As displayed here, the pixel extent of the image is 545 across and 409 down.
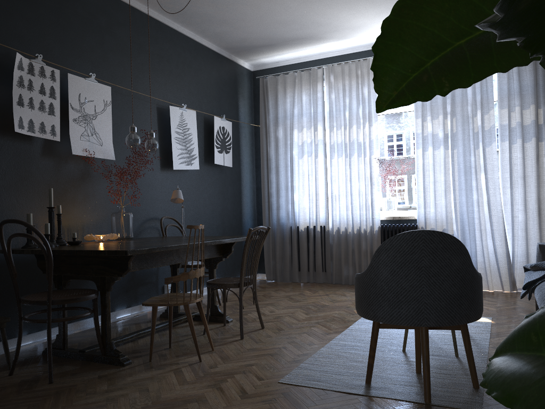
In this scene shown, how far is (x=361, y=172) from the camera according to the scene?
5.78 metres

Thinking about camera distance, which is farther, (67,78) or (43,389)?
(67,78)

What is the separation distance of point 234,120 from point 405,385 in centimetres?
430

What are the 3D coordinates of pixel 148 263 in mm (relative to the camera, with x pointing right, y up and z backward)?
(-831, -348, -3169)

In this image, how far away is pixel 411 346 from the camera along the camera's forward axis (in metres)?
3.12

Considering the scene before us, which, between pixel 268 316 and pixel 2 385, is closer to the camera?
pixel 2 385

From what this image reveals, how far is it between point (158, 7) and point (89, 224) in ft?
7.53

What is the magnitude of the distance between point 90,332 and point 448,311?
282 cm

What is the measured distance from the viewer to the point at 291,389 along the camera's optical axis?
7.95 ft

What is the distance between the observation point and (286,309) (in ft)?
14.7

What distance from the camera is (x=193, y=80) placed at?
5411 millimetres

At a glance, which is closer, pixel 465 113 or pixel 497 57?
pixel 497 57

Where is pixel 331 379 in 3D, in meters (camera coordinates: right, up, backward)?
(0.32, -0.90, -2.54)

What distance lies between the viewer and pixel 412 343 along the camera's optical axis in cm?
319

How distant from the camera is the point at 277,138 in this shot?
250 inches

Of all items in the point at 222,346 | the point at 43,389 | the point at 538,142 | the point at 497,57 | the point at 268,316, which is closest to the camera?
the point at 497,57

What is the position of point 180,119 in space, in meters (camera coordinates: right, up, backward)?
(-0.98, 0.99, -5.01)

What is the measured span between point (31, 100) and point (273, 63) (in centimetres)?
377

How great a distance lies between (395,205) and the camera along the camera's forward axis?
585 cm

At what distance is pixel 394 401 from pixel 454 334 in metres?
0.87

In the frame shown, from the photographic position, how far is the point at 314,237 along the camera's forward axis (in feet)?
20.1

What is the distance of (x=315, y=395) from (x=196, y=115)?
371 cm

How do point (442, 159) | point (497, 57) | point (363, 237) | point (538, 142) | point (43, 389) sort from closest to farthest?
point (497, 57)
point (43, 389)
point (538, 142)
point (442, 159)
point (363, 237)
